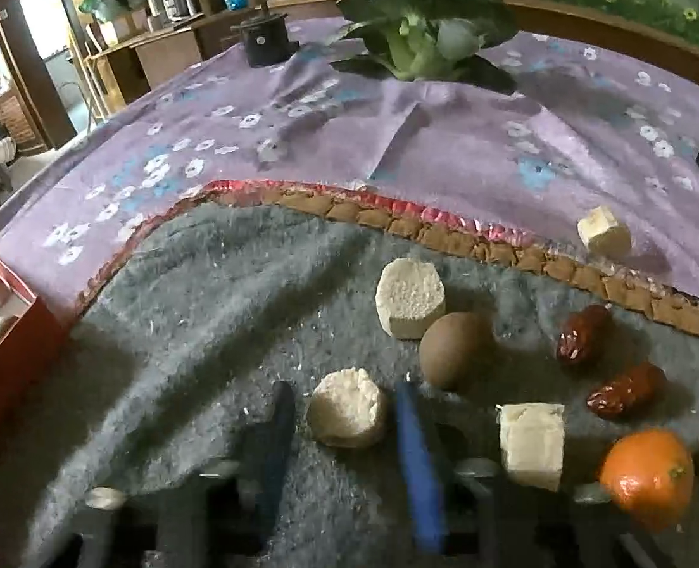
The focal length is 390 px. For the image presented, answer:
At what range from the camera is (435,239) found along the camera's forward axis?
0.548 feet

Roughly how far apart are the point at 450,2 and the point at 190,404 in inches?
12.74

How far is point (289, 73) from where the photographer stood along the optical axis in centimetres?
38.1

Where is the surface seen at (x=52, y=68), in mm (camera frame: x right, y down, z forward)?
(-2972, -2228, 2636)

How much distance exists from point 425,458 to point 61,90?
4412 mm

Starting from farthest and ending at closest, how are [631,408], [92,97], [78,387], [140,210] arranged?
1. [92,97]
2. [140,210]
3. [78,387]
4. [631,408]

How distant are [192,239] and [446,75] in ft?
0.800

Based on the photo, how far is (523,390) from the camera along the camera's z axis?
0.122 metres

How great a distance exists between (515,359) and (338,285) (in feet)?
0.251

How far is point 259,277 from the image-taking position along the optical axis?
0.556ft

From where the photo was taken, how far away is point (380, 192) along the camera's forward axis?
19.7 centimetres

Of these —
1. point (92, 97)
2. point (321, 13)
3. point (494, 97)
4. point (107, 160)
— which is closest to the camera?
point (494, 97)

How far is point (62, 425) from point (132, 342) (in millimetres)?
52

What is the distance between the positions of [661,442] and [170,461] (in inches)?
6.21

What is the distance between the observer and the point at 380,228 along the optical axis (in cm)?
17.5

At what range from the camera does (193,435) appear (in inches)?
4.94

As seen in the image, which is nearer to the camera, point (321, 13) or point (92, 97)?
point (321, 13)

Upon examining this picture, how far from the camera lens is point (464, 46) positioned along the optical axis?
0.795ft

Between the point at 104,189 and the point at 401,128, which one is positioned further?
the point at 104,189

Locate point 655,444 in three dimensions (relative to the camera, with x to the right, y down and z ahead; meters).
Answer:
(0.085, 0.043, 0.076)

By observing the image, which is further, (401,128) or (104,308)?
(401,128)

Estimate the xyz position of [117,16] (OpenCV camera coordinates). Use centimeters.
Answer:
(-111.0, -131.6, 131.0)

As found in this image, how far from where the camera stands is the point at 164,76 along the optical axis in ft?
4.518
